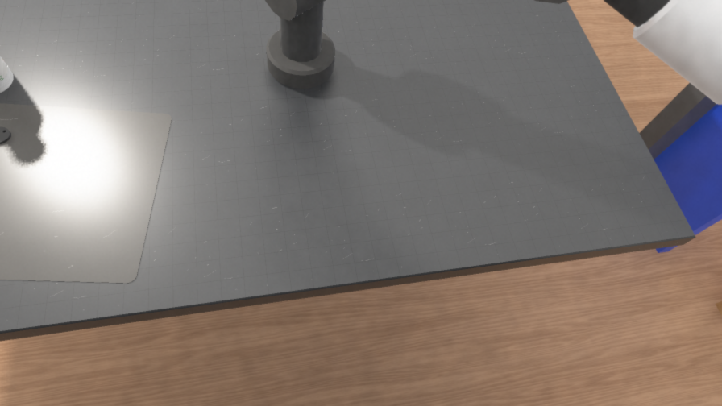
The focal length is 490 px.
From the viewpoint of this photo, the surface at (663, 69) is 195 cm away.
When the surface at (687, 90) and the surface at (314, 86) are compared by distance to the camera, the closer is the surface at (314, 86).
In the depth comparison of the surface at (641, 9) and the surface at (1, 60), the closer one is the surface at (641, 9).
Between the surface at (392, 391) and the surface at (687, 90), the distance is 110 cm.
